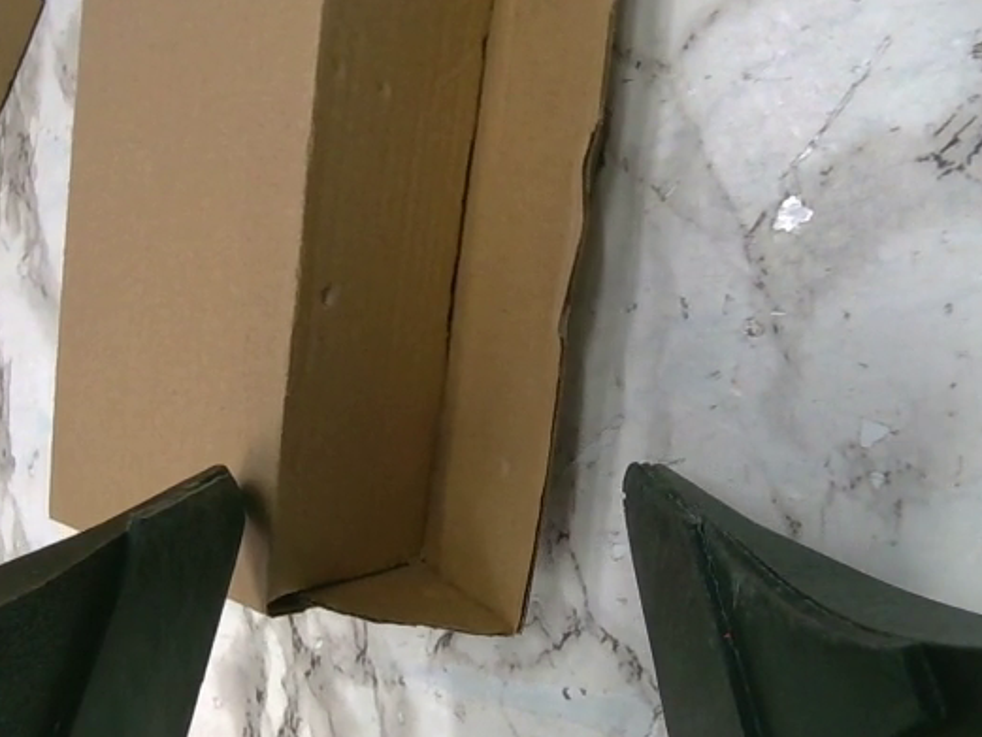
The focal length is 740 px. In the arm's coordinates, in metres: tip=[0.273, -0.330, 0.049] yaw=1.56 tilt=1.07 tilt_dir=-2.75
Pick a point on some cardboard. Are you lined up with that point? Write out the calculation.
Cardboard: at (338, 125)
Where the gripper would land, going straight down: (501, 477)
Gap right in the image ≈ -0.010 m
Gap up in the image ≈ 0.071 m
Image right, in the arm's axes = (cos(yaw), sin(yaw)) = (cos(1.56), sin(1.56)) = (0.011, 1.000)
Image up, in the arm's axes = (-sin(yaw), cos(yaw)) = (-1.000, 0.011)
Move = gap right * image right + gap up * image up = -0.010 * (0.011, 1.000) + 0.071 * (-1.000, 0.011) = (-0.071, -0.009) m
Target = tip + move = (0.273, -0.330) + (-0.071, -0.009) = (0.202, -0.339) m
Distance to move = sqrt((-0.071)^2 + (-0.009)^2) = 0.072 m
Lined up (within 0.02 m)? 0.072 >= 0.02, so no
